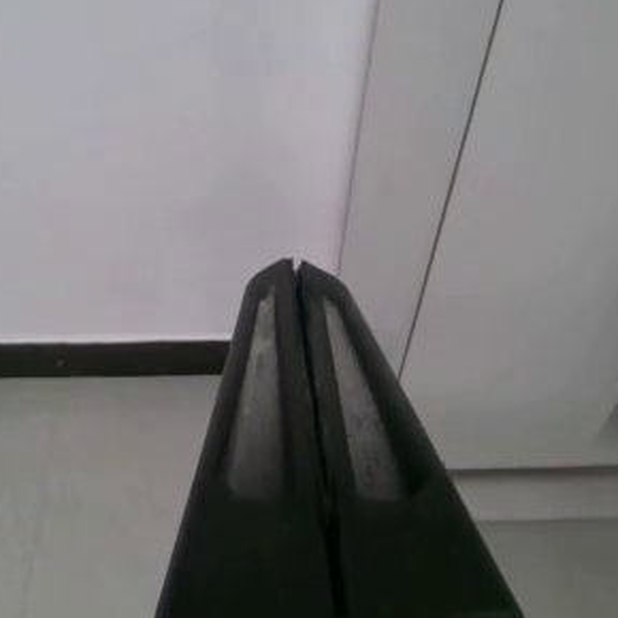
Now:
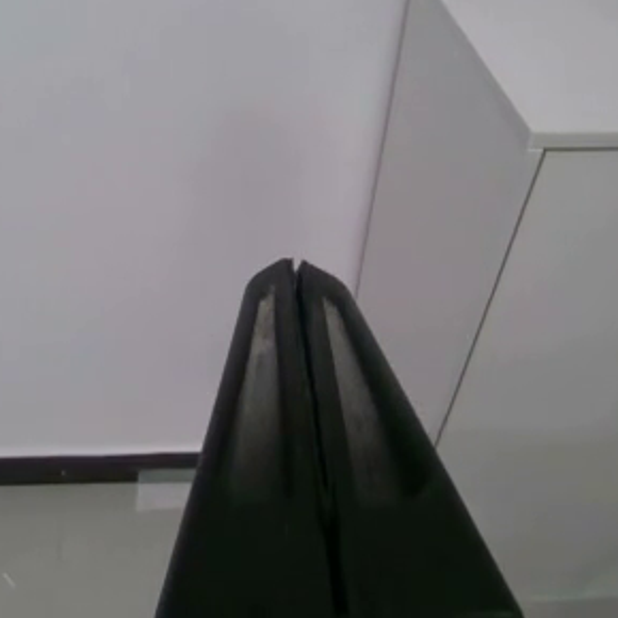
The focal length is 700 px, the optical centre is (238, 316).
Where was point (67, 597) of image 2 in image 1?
[62, 478]
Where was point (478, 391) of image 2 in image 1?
[471, 151]
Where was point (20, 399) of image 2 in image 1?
[16, 275]
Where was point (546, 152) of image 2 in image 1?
out of view
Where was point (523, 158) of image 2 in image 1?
out of view
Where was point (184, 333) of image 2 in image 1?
[180, 197]
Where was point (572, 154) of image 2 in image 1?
out of view
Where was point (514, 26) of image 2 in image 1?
out of view
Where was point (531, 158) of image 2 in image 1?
out of view
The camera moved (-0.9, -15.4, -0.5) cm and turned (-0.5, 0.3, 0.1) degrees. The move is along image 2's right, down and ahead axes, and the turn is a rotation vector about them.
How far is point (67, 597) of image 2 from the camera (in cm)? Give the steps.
Match in image 1: (62, 478)
Lens distortion: small
Corrected for the turn = (62, 478) rotated by (0.5, -0.3, -0.1) degrees = (59, 472)
Disparity in y = 472 - 597 = -125 px
Pixels from centre = 472 - 316 = 156 px
Depth = (focal length × move down - pixels from centre × move ahead) / disparity = (700 × (-15.4) - 156 × (-0.5)) / (-125) = (-10780 - (-78)) / (-125) = -10702 / (-125) = 85.6 cm
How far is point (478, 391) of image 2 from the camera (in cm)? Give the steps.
Match in image 1: (471, 151)
Lens distortion: small
Corrected for the turn = (471, 151) rotated by (0.5, -0.3, -0.1) degrees = (467, 144)
Disparity in y = 144 - 391 = -247 px
Pixels from centre = 144 - 316 = -172 px
Depth = (focal length × move down - pixels from centre × move ahead) / disparity = (700 × (-15.4) - (-172) × (-0.5)) / (-247) = (-10780 - 86) / (-247) = -10866 / (-247) = 44.0 cm
